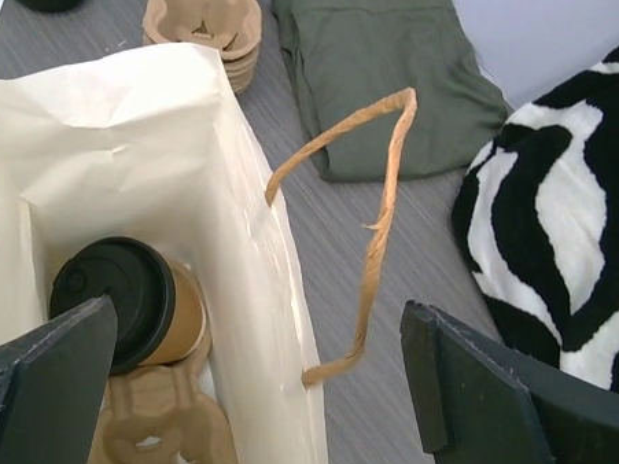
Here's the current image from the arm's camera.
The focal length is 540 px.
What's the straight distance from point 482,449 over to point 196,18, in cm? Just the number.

51.2

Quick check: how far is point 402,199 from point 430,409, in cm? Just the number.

45.1

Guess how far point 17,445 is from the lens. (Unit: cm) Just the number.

8.9

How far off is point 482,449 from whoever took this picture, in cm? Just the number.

10.2

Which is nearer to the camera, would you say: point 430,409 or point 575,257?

point 430,409

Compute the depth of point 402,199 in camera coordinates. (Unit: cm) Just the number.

57.2

